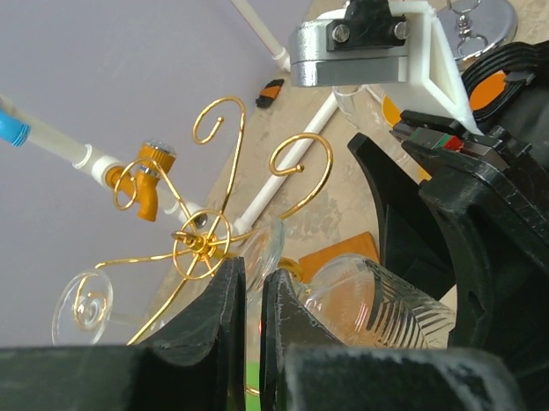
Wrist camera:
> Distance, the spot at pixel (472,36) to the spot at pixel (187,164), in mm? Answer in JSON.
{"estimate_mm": 550}
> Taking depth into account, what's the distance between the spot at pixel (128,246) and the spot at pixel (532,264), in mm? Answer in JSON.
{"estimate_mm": 687}
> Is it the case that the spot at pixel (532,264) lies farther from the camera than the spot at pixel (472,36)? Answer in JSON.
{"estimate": false}
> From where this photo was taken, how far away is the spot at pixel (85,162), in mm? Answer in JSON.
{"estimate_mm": 452}
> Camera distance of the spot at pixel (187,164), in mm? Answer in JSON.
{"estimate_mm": 757}
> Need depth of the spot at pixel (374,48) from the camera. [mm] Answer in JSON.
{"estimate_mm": 129}
